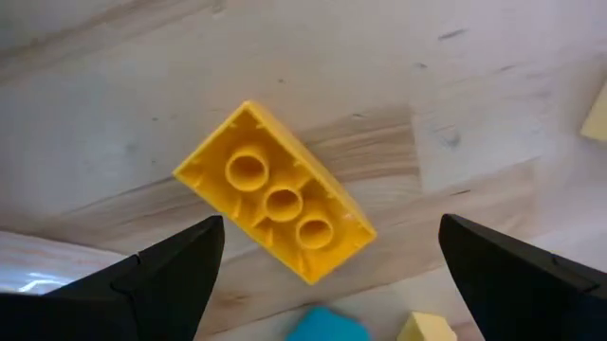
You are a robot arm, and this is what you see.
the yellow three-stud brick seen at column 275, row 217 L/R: Left
